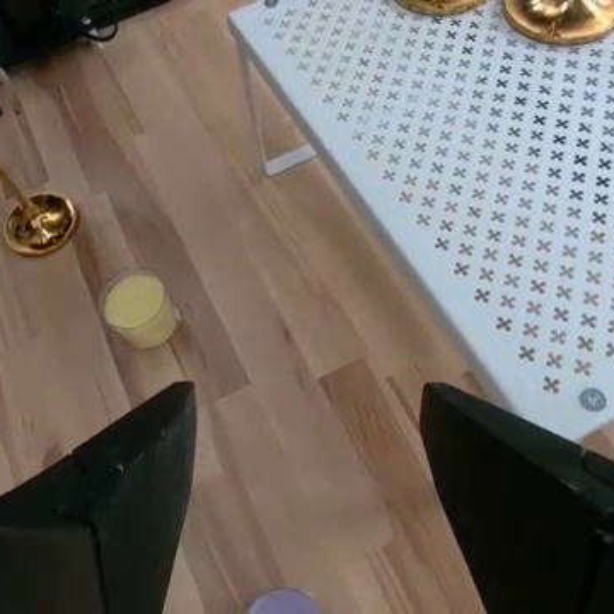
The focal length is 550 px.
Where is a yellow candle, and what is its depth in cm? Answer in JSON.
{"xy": [140, 314], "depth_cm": 39.9}
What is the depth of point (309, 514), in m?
0.364
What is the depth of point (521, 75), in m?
0.308
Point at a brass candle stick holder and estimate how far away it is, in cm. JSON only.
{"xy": [41, 220], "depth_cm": 48.5}
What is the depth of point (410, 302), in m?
0.424
